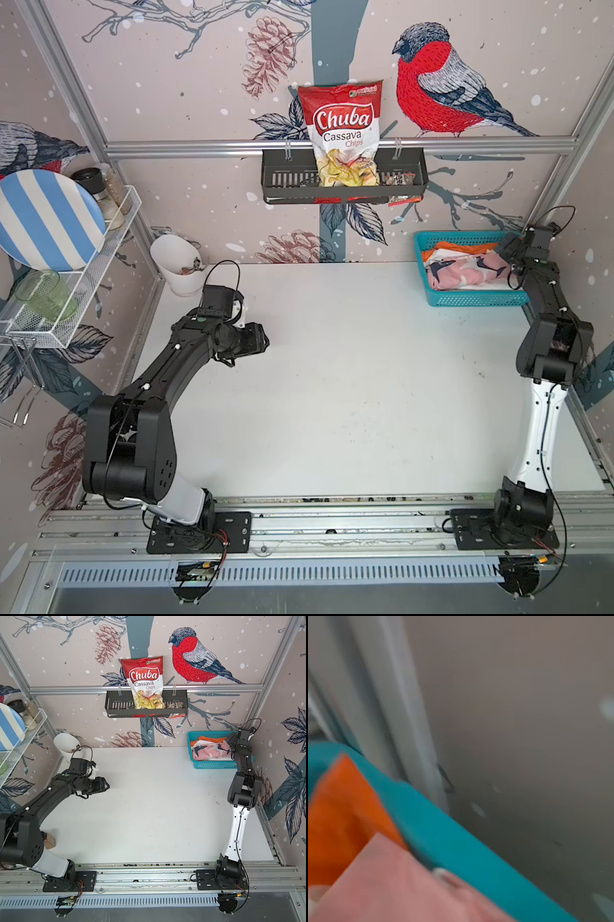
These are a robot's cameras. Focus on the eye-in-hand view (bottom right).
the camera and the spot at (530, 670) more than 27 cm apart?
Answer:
no
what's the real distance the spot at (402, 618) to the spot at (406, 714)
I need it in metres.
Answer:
around 0.04 m
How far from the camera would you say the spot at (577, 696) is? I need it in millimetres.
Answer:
around 113 mm
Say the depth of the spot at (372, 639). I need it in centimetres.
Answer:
around 14 cm
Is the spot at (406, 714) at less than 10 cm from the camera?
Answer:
no
